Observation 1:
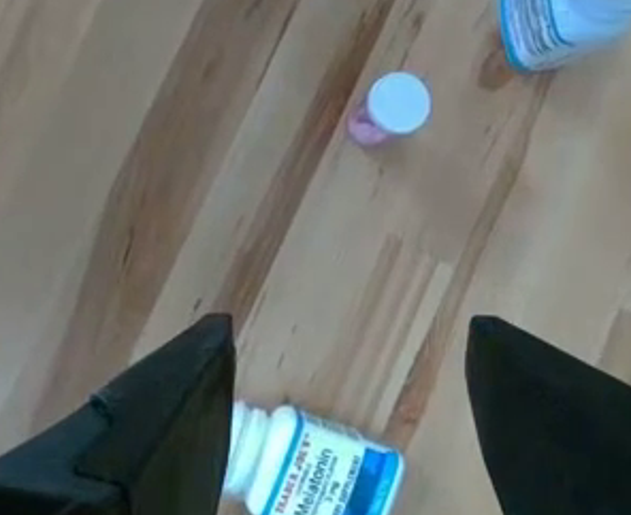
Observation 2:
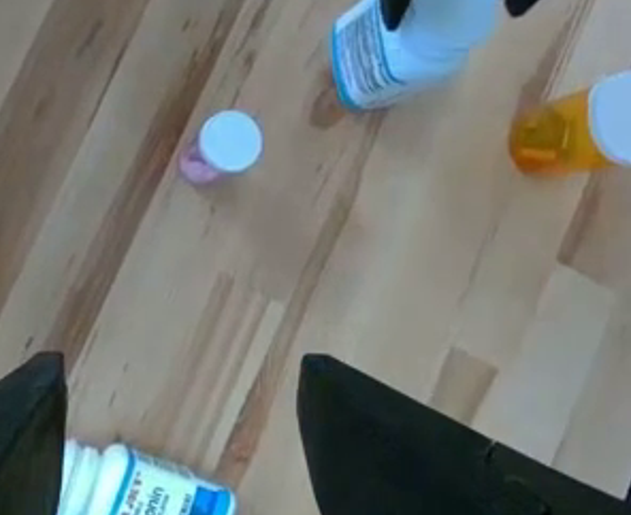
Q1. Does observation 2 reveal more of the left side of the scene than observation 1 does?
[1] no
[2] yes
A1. 1

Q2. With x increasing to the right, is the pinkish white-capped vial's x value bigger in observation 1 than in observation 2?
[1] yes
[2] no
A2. 1

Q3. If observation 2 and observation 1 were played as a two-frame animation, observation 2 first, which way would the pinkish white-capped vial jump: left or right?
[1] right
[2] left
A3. 1

